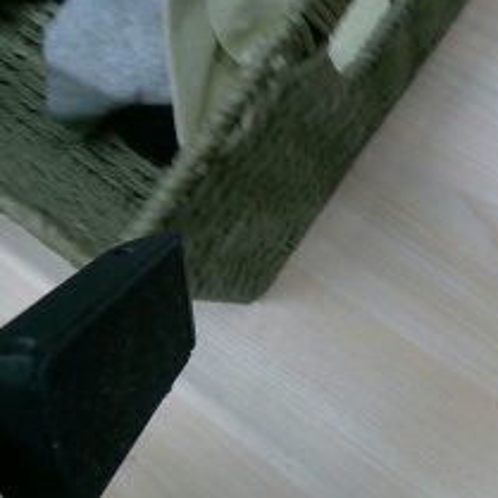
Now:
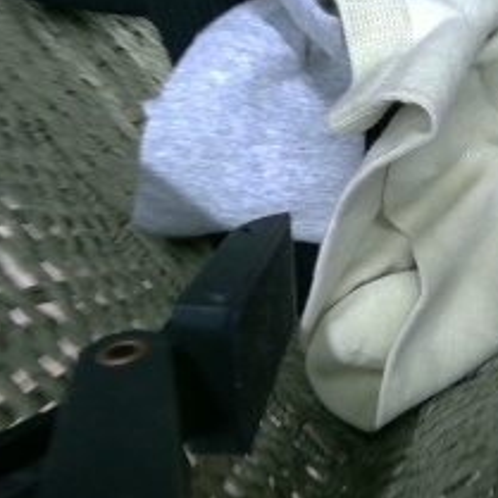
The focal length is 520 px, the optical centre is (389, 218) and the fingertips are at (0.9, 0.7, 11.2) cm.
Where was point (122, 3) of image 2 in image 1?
out of view
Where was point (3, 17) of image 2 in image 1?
out of view
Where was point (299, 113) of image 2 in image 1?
[152, 5]
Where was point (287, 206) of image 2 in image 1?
[157, 70]
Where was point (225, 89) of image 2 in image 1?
out of view
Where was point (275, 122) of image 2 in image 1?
[134, 12]
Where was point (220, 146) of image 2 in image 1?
[98, 34]
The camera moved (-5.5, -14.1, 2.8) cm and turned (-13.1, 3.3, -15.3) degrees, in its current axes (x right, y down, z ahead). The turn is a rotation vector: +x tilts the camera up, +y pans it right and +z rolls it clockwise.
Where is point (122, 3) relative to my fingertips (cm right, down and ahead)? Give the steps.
Match in image 1: out of view, so can't triangulate
Depth ≈ 18.7 cm
Right of the camera = (x - centre x) × depth / focal length = (122 - 389) × 18.7 / 520 = -9.6 cm
Down from the camera = (y - centre y) × depth / focal length = (3 - 218) × 18.7 / 520 = -7.7 cm
Offset = (right, down, depth) - fingertips = (-9.6, -7.7, 18.7) - (0.9, 0.7, 11.2) = (-10.5, -8.4, 7.5) cm
Between the fingers? no
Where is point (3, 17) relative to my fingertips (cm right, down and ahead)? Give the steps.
Match in image 1: out of view, so can't triangulate
Depth ≈ 20.2 cm
Right of the camera ≈ -15.2 cm
Down from the camera ≈ -7.9 cm
Offset = (right, down, depth) - fingertips = (-15.2, -7.9, 20.2) - (0.9, 0.7, 11.2) = (-16.1, -8.6, 9.0) cm
Between the fingers? no
